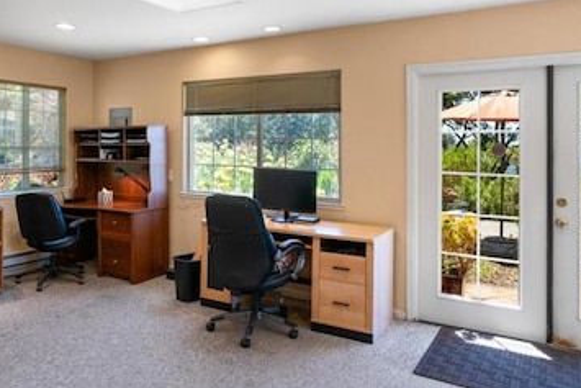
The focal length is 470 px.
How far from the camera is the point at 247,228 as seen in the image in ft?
11.0

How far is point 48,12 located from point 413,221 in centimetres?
332

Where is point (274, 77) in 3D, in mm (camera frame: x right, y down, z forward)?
(-169, -1131, 4421)

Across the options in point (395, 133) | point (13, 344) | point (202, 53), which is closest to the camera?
point (13, 344)

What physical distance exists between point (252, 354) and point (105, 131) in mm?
3136

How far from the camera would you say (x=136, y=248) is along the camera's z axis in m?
4.73

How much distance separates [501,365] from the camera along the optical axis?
130 inches

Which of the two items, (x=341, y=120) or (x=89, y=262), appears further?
(x=89, y=262)

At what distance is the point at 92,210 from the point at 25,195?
0.89 meters

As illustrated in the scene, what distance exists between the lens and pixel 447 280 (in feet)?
13.0

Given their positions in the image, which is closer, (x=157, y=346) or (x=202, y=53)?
(x=157, y=346)

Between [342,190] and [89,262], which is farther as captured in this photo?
[89,262]

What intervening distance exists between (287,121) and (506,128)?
1849mm

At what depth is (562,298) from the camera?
3607mm

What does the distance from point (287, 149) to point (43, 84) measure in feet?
9.52

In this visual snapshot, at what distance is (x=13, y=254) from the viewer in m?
4.83

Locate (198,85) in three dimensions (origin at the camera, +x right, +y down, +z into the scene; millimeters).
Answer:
(-994, -1169, 4860)

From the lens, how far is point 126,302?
423 centimetres

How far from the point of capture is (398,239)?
396 centimetres

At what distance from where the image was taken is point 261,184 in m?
4.23

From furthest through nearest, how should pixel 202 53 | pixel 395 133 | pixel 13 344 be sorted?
pixel 202 53, pixel 395 133, pixel 13 344

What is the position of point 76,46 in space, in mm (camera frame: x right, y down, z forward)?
(-2291, -1570, 4650)

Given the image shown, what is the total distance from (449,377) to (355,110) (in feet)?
6.80
